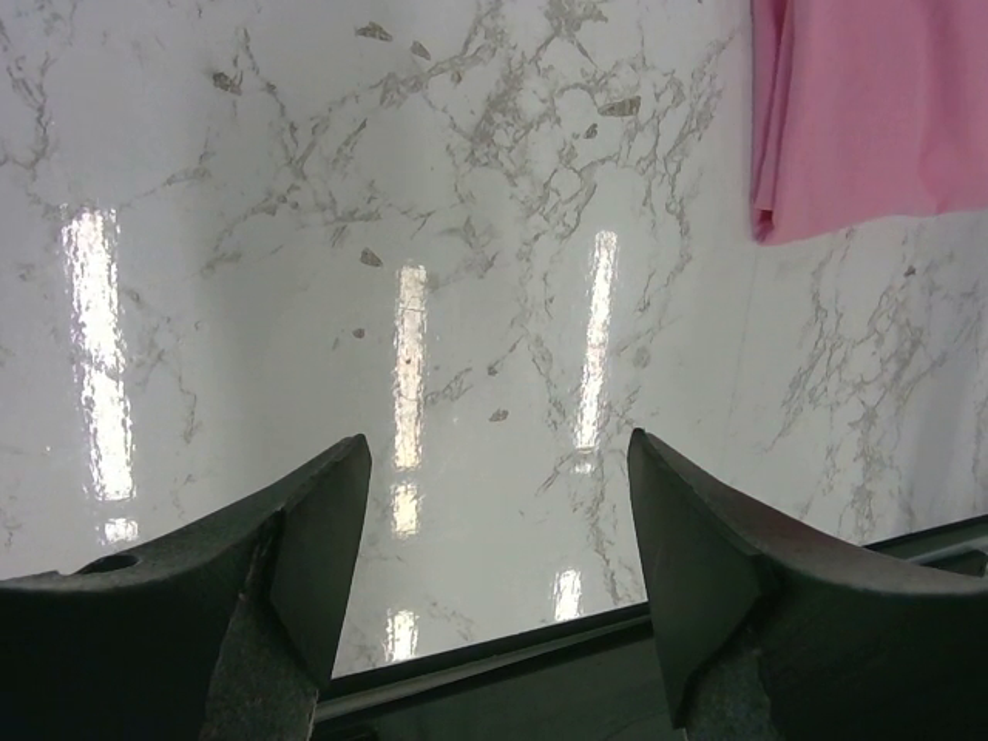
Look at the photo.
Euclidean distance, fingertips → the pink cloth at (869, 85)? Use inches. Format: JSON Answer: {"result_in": 13.8}
